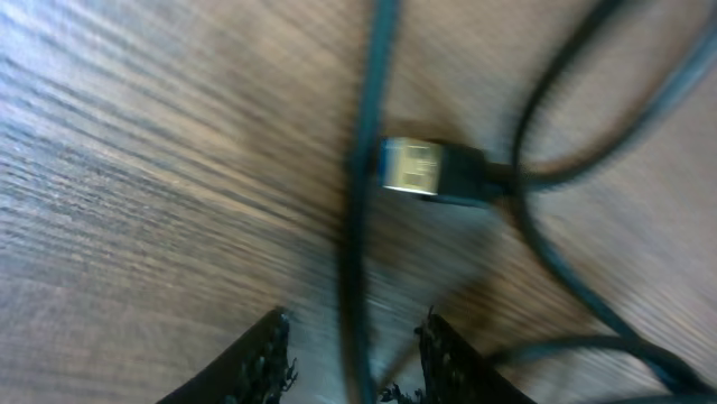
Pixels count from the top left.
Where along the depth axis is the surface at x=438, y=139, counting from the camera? 94 millimetres
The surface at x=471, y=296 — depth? 119 millimetres
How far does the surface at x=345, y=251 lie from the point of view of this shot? 97 millimetres
